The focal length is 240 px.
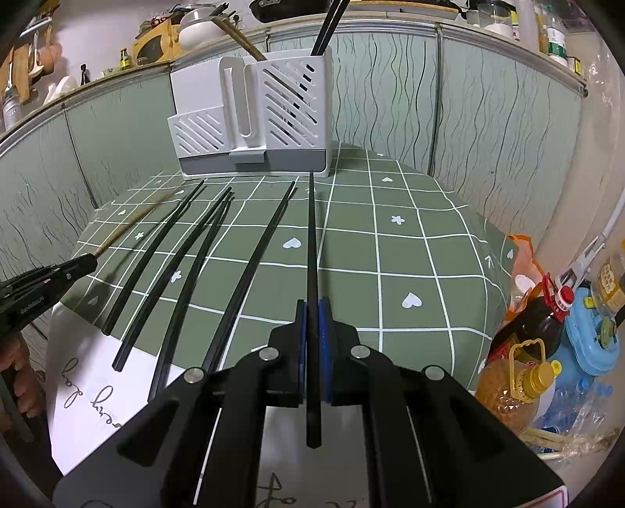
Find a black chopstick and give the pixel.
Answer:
(311,234)

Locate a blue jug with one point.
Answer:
[589, 335]

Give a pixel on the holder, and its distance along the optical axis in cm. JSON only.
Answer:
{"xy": [254, 113], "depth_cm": 27.0}

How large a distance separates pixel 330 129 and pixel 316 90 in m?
0.061

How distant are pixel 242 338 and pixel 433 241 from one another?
182mm

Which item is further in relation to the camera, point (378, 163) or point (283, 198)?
point (378, 163)

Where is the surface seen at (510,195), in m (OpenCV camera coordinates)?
(0.539, -0.146, 0.465)

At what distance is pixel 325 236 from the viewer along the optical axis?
21.7 centimetres

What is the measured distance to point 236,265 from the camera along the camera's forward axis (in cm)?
19.3

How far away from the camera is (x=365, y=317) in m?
0.153

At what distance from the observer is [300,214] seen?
24.4 cm

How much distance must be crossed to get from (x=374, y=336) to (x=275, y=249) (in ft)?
0.363

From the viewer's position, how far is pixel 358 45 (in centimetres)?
41.4

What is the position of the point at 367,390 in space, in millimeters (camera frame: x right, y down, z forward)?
(18, 44, 64)

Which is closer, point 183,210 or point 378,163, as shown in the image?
point 183,210

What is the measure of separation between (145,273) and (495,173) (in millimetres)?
717

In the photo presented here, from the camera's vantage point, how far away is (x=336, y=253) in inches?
7.86

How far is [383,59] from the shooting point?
0.418 meters

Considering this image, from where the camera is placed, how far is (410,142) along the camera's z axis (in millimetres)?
529

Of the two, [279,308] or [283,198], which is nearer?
[279,308]
